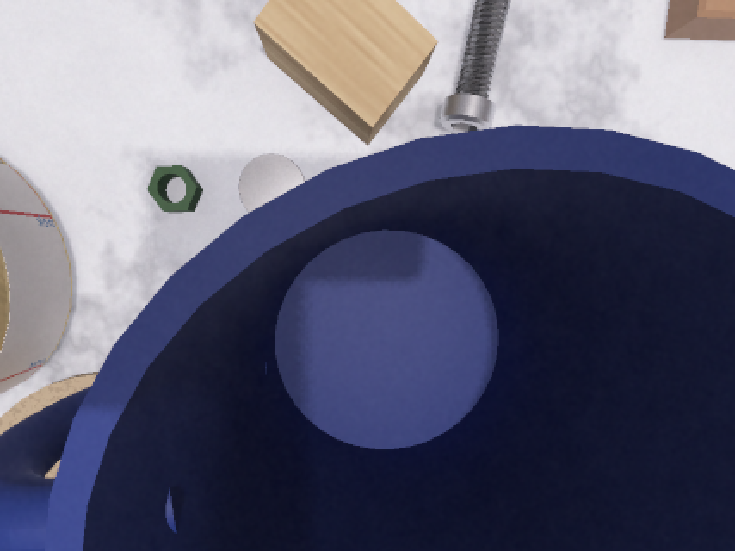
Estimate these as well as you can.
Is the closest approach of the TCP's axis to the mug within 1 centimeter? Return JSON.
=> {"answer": false}
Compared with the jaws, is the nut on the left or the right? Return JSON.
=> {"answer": "left"}
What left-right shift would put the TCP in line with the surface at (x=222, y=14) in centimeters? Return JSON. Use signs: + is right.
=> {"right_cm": -5.0}
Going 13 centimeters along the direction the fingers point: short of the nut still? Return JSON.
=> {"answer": false}
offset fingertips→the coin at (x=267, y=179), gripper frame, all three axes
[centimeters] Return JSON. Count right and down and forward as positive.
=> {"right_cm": -3.8, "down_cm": -5.6, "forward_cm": 6.7}
